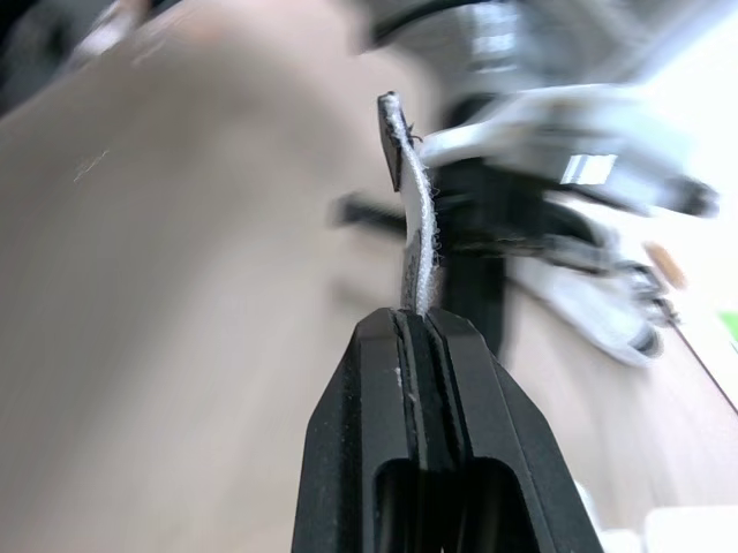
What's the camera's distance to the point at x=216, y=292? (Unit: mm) It's roughly 172 millimeters from the lens.
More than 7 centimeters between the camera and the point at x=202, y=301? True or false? true
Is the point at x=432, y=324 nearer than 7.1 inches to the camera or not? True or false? true
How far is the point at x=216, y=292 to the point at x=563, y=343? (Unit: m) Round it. Approximately 0.30 meters.
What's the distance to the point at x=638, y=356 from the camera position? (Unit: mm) It's about 387 millimeters away.
